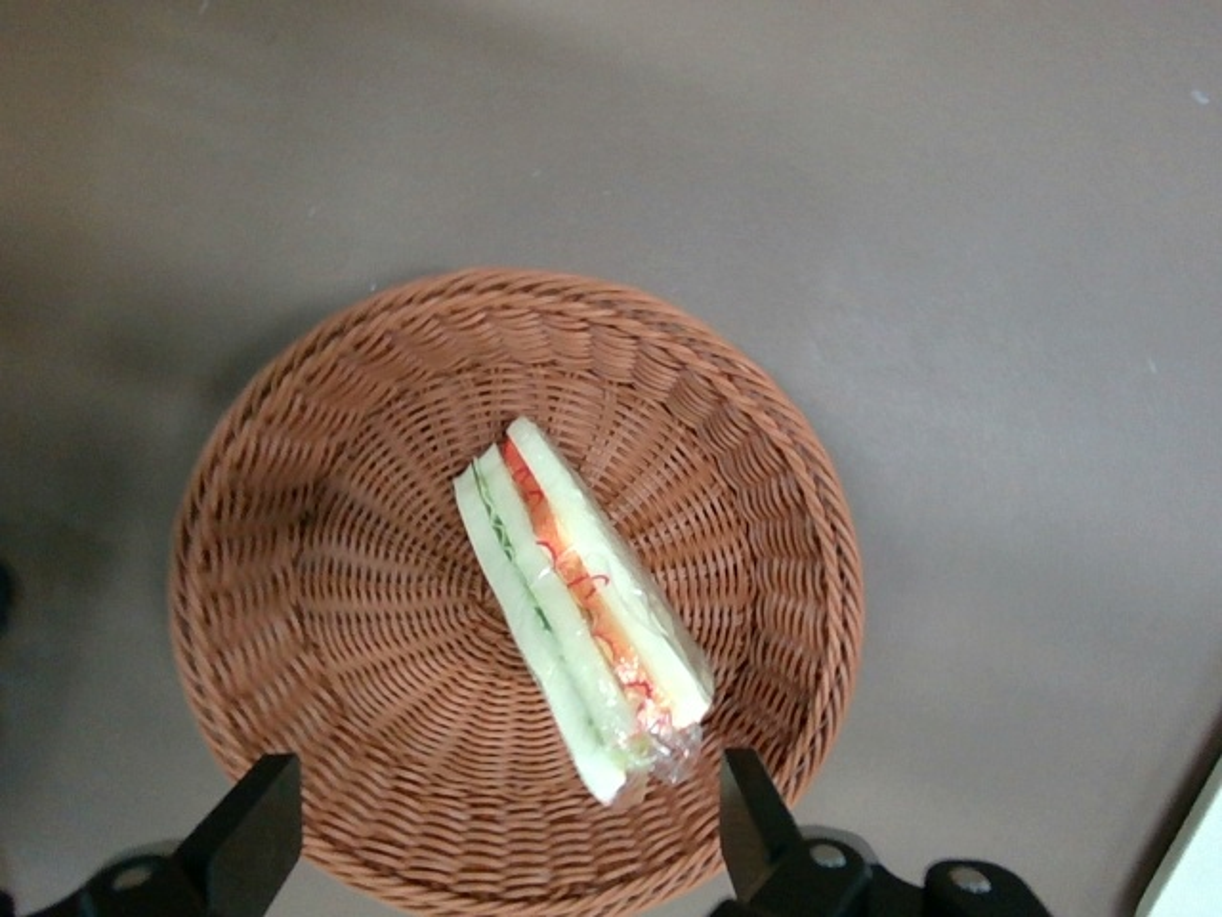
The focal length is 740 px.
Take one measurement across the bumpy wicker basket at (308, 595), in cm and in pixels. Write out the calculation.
Actual size ≈ 28.7 cm
Edge pixels: (168, 593), (862, 593)
Apparent size = 862 − 168 = 694 px
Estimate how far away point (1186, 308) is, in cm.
34.6
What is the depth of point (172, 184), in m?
0.331
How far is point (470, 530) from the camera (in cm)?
31.2
